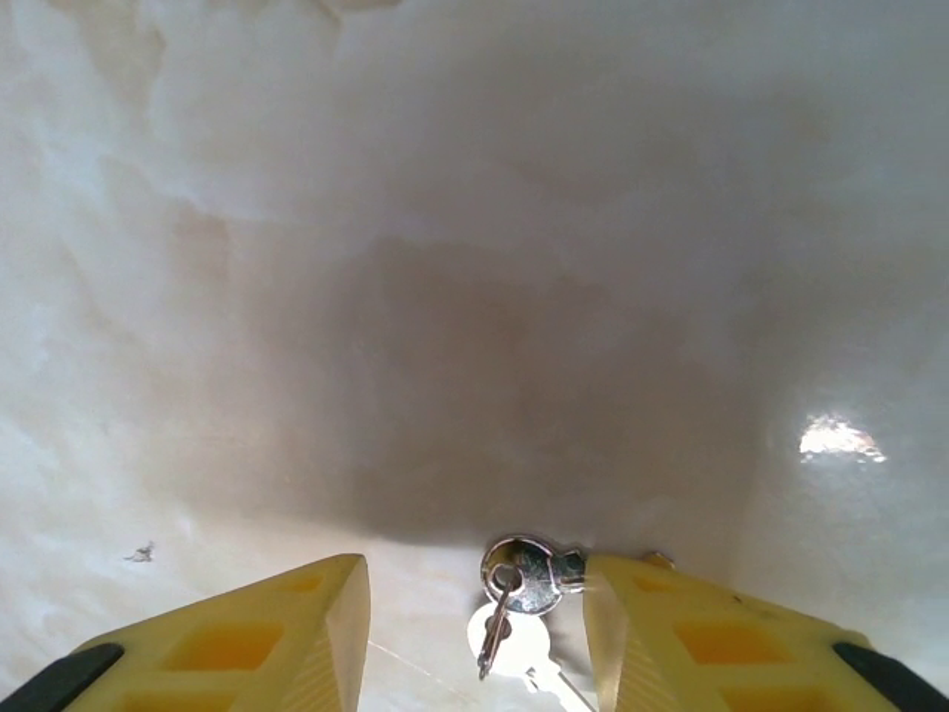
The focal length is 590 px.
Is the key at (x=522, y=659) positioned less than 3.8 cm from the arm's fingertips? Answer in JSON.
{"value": true}

